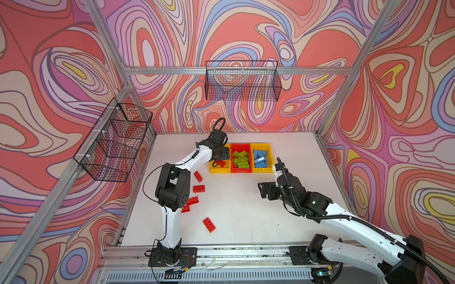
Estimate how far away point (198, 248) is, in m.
0.78
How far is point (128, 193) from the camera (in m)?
0.98
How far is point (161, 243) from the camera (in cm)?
63.7
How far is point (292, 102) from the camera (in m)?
1.11
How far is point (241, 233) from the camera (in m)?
0.82
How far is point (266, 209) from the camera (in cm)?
89.0
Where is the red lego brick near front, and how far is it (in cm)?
(211, 227), 81.3 cm
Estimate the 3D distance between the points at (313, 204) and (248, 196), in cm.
42.7
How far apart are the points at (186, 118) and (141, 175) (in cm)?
46.9
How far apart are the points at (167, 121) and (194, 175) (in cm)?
45.8
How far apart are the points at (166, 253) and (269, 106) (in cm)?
97.0
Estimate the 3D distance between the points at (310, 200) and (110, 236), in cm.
88.4
